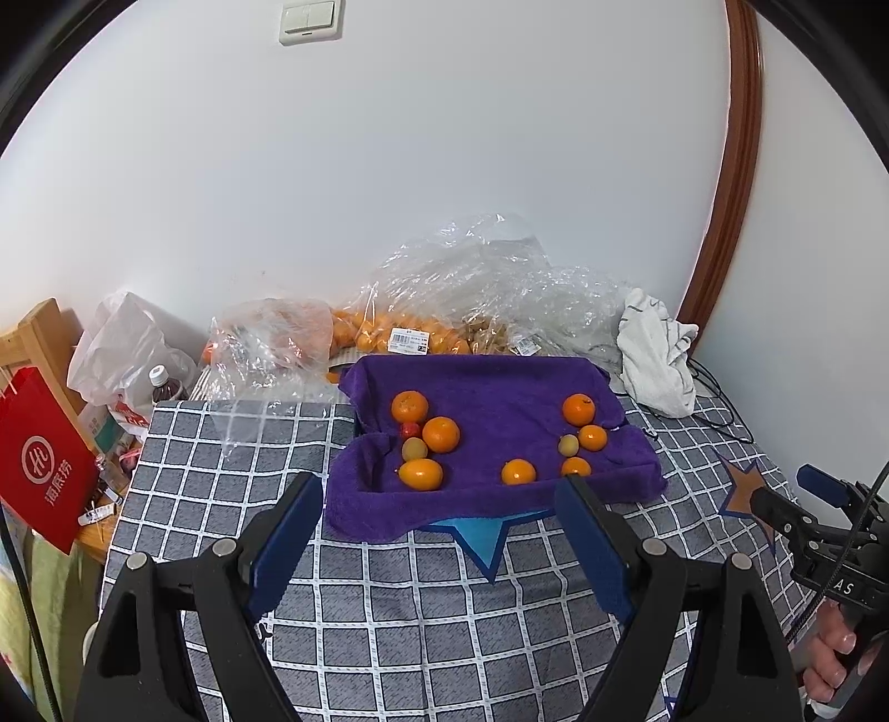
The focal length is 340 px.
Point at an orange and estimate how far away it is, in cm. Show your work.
Position in the image: (439, 432)
Opposite edges: (422, 434), (459, 434)
Size in the image = 459 - 422 = 37 px
Actual size ≈ 3.9 cm
Distance from the camera = focal length * actual size / size in the image = 340 * 3.9 / 37 = 35.8 cm
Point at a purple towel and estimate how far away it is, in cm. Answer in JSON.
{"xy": [504, 402], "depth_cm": 43.8}
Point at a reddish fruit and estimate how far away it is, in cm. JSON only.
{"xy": [409, 430], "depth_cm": 36.3}
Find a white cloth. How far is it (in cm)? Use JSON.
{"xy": [653, 342], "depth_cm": 45.3}
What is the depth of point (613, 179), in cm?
46.5
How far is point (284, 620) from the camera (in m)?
0.208
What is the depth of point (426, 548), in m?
0.282
